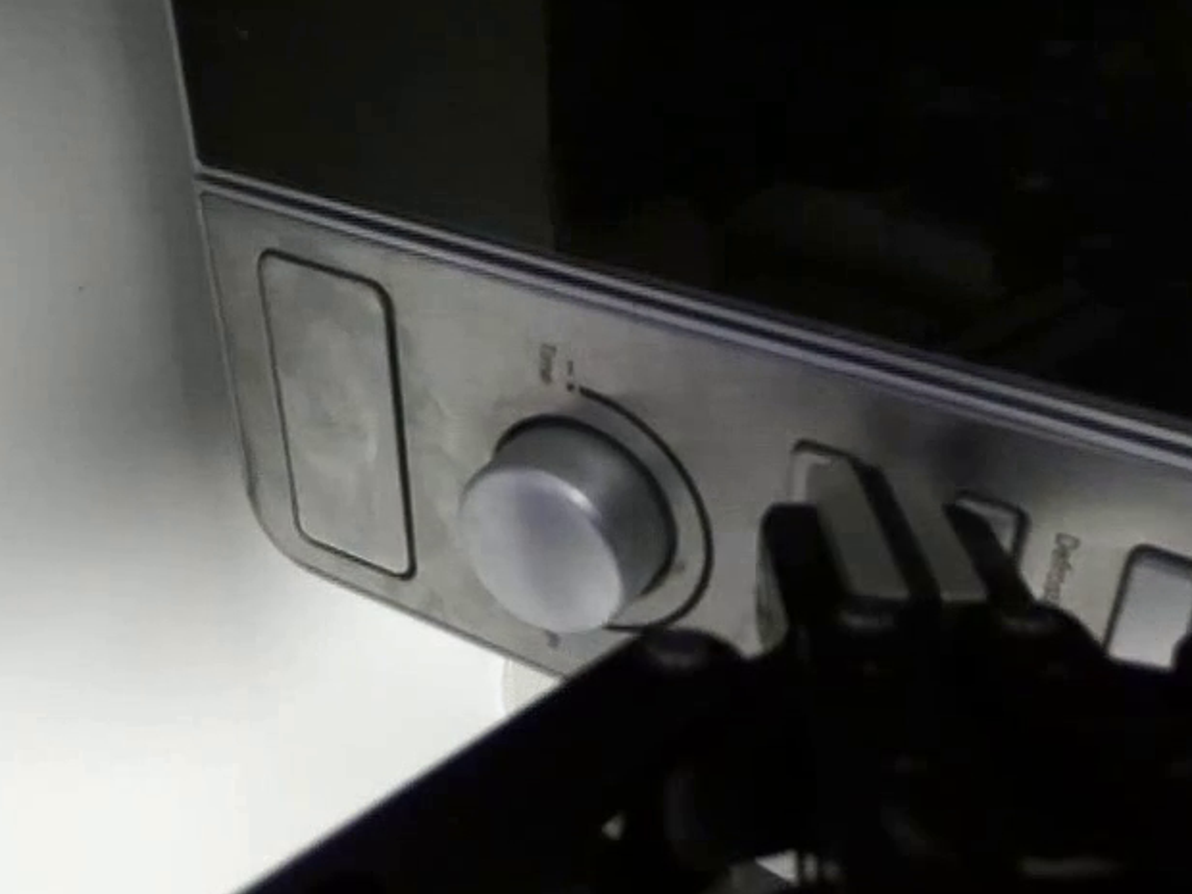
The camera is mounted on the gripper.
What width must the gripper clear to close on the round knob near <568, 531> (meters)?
0.027m

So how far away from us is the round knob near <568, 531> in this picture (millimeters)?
194mm

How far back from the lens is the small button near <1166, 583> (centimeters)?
15.7cm

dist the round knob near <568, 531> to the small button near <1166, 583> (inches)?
3.1in

